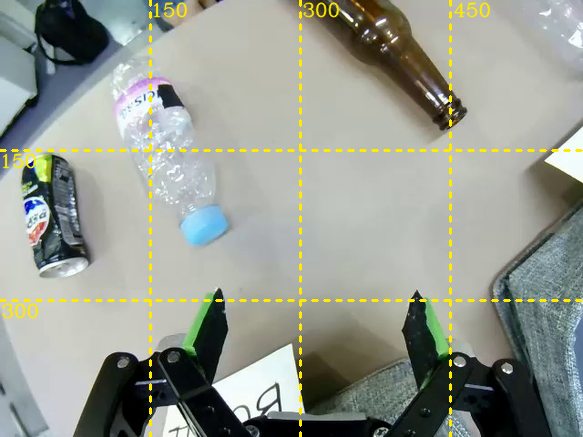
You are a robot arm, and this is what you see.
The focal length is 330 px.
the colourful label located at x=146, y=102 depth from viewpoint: 22.2 cm.
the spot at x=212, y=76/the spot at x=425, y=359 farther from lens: The spot at x=212, y=76.
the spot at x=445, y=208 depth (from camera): 23.1 cm.
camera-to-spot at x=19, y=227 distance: 29.9 cm.
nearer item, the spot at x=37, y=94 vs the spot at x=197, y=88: The spot at x=197, y=88.
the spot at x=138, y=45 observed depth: 131.3 cm.
